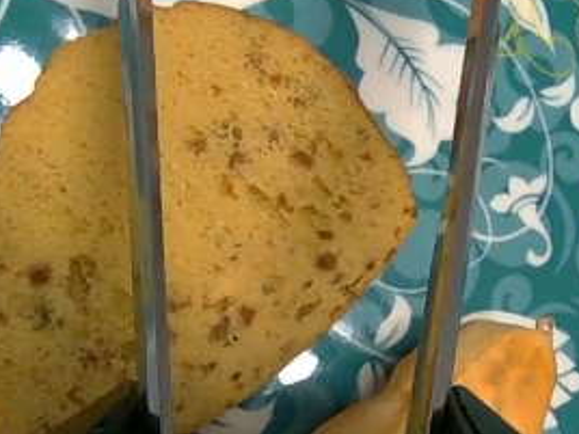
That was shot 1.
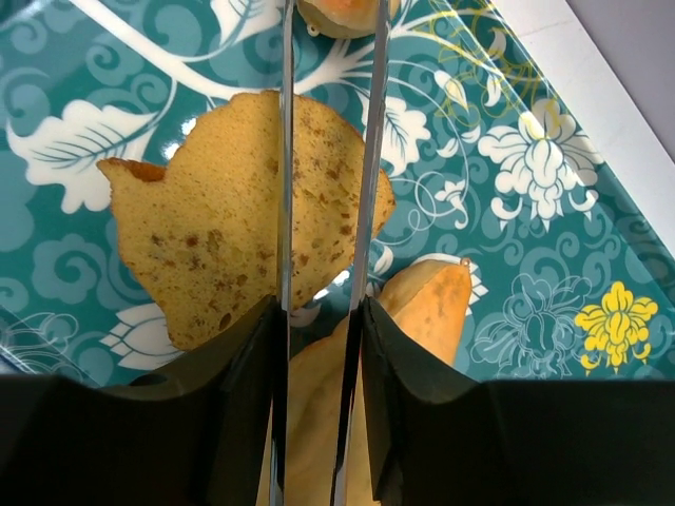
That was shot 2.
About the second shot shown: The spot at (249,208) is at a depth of 17 centimetres.
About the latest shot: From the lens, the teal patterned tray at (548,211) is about 23 centimetres away.
